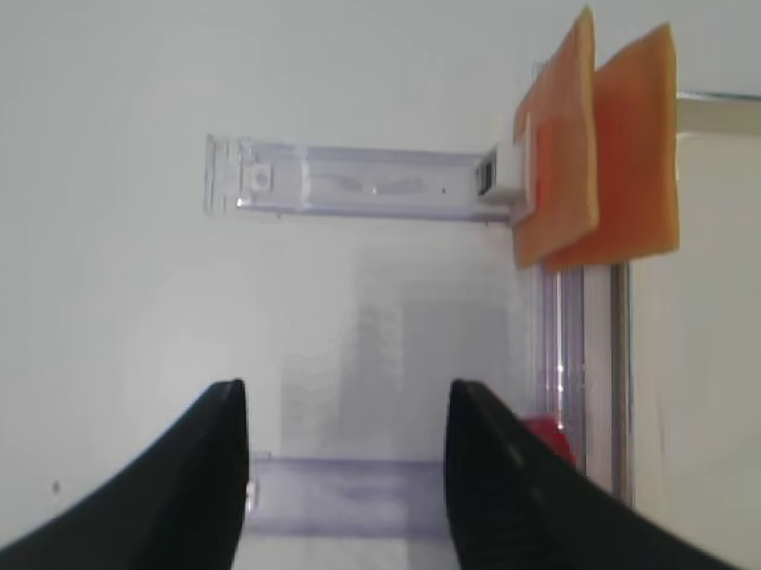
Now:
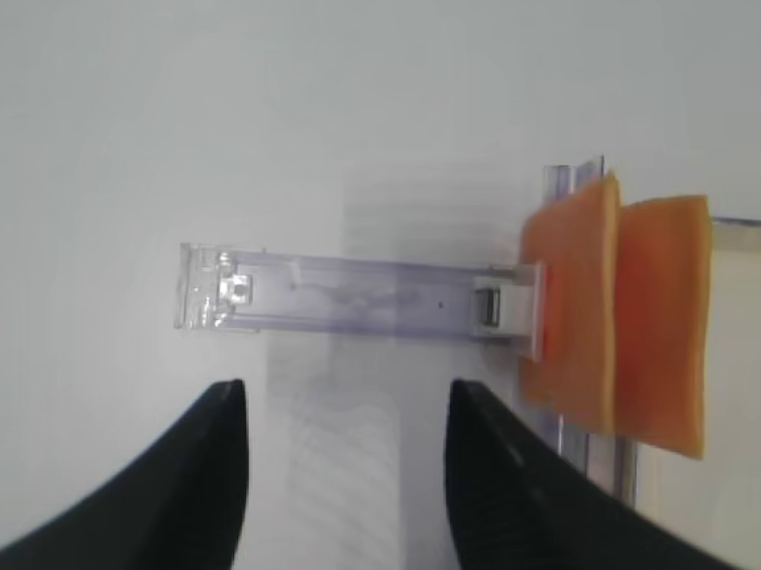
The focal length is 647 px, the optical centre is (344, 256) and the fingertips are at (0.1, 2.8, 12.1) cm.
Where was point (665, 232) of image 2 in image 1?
[636, 67]
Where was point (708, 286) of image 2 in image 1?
[675, 102]
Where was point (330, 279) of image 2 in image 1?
[343, 169]
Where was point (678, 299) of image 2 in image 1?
[650, 119]
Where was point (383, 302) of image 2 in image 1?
[391, 188]
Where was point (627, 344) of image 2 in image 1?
[610, 177]
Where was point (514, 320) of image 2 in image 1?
[509, 176]
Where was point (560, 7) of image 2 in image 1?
out of view
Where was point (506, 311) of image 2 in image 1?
[501, 169]
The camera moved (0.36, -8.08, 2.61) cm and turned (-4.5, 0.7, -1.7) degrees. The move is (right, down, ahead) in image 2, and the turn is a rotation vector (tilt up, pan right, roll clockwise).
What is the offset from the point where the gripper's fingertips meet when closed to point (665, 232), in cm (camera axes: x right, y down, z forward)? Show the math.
Match in image 1: (636, 67)
Lens distortion: small
Without the rotation = (636, 67) rotated by (4.5, -0.7, 1.7) degrees = (640, 21)
Shift in y = 21 - 232 = -211 px
Pixels from centre = 21 - 256 = -235 px
Depth = (focal length * move down - pixels from centre * move ahead) / shift = (647 * (-8.08) - (-235) * 2.61) / (-211) = (-5227.76 - (-613.35)) / (-211) = -4614.41 / (-211) = 21.9 cm
Right of the camera = (x - centre x) * depth / focal length = (665 - 344) * 21.9 / 647 = 10.9 cm
Down from the camera = (y - centre y) * depth / focal length = (232 - 256) * 21.9 / 647 = -0.8 cm
Offset = (right, down, depth) - fingertips = (10.9, -0.8, 21.9) - (0.1, 2.8, 12.1) = (10.8, -3.6, 9.8) cm
Between the fingers? no
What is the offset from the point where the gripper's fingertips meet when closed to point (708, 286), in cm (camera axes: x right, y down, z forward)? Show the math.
Match in image 1: (675, 102)
Lens distortion: small
Without the rotation = (675, 102) rotated by (4.5, -0.7, 1.7) degrees = (677, 58)
Shift in y = 58 - 286 = -228 px
Pixels from centre = 58 - 256 = -198 px
Depth = (focal length * move down - pixels from centre * move ahead) / shift = (647 * (-8.08) - (-198) * 2.61) / (-228) = (-5227.76 - (-516.78)) / (-228) = -4710.98 / (-228) = 20.7 cm
Right of the camera: about 11.5 cm
Down from the camera: about 1.0 cm
Offset = (right, down, depth) - fingertips = (11.5, 1.0, 20.7) - (0.1, 2.8, 12.1) = (11.4, -1.8, 8.6) cm
Between the fingers? no
